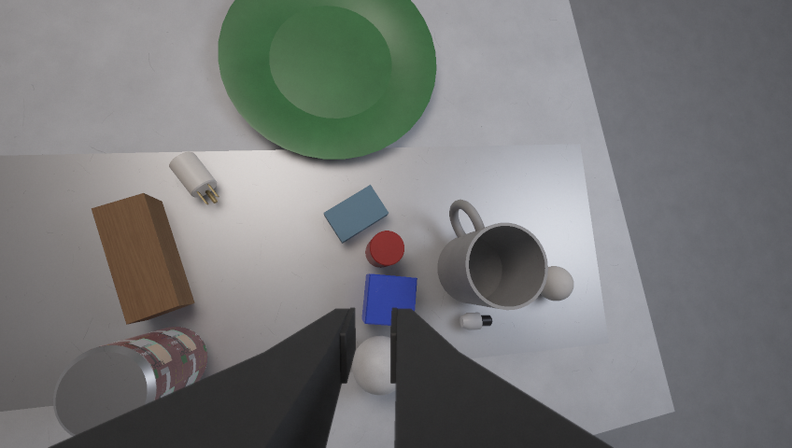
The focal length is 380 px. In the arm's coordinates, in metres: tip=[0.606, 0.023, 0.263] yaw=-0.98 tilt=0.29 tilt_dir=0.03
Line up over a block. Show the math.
Block: at (387, 297)
Going straight down, the gripper lands at: (349, 297)
Gap right in the picture ≈ 0.035 m
Gap up in the picture ≈ 0.002 m
Picture right, in the arm's axes = (cos(yaw), sin(yaw)) = (cos(-0.98), sin(-0.98)) = (0.557, -0.830)
Picture up, in the arm's axes = (-sin(yaw), cos(yaw)) = (0.830, 0.557)
Move = gap right × picture right + gap up × picture up = 0.035 × (0.557, -0.830) + 0.002 × (0.830, 0.557) = (0.021, -0.028) m
Goal = tip + move = (0.606, 0.023) + (0.021, -0.028) = (0.627, -0.005) m
Distance to move = √(0.021² + (-0.028)²) = 0.035 m
Lined up before the move (within 0.02 m)? 0.035 ≥ 0.02, so no
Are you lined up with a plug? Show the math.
Plug: at (474, 321)
Going straight down, the gripper lands at: (349, 297)
Gap right in the picture ≈ 0.136 m
Gap up in the picture ≈ -0.026 m
Picture right, in the arm's axes = (cos(yaw), sin(yaw)) = (cos(-0.98), sin(-0.98)) = (0.557, -0.830)
Picture up, in the arm's axes = (-sin(yaw), cos(yaw)) = (0.830, 0.557)
Move = gap right × picture right + gap up × picture up = 0.136 × (0.557, -0.830) + (-0.026) × (0.830, 0.557) = (0.054, -0.127) m
Goal = tip + move = (0.606, 0.023) + (0.054, -0.127) = (0.660, -0.104) m
Distance to move = √(0.054² + (-0.127)²) = 0.138 m
Lined up (within 0.02 m)? 0.138 ≥ 0.02, so no
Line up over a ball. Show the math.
Ball: at (374, 366)
Going straight down, the gripper lands at: (349, 297)
Gap right in the picture ≈ 0.022 m
Gap up in the picture ≈ -0.062 m
Picture right, in the arm's axes = (cos(yaw), sin(yaw)) = (cos(-0.98), sin(-0.98)) = (0.557, -0.830)
Picture up, in the arm's axes = (-sin(yaw), cos(yaw)) = (0.830, 0.557)
Move = gap right × picture right + gap up × picture up = 0.022 × (0.557, -0.830) + (-0.062) × (0.830, 0.557) = (-0.039, -0.053) m
Goal = tip + move = (0.606, 0.023) + (-0.039, -0.053) = (0.567, -0.030) m
Distance to move = √((-0.039)² + (-0.053)²) = 0.066 m
Lined up before the move (within 0.02 m)? 0.066 ≥ 0.02, so no
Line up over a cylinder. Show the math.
Cylinder: at (385, 249)
Going straight down, the gripper lands at: (349, 297)
Gap right in the picture ≈ 0.032 m
Gap up in the picture ≈ 0.048 m
Picture right, in the arm's axes = (cos(yaw), sin(yaw)) = (cos(-0.98), sin(-0.98)) = (0.557, -0.830)
Picture up, in the arm's axes = (-sin(yaw), cos(yaw)) = (0.830, 0.557)
Move = gap right × picture right + gap up × picture up = 0.032 × (0.557, -0.830) + 0.048 × (0.830, 0.557) = (0.058, 0.000) m
Goal = tip + move = (0.606, 0.023) + (0.058, 0.000) = (0.664, 0.023) m
Distance to move = √(0.058² + 0.000²) = 0.058 m
Lined up before the move (within 0.02 m)? 0.058 ≥ 0.02, so no
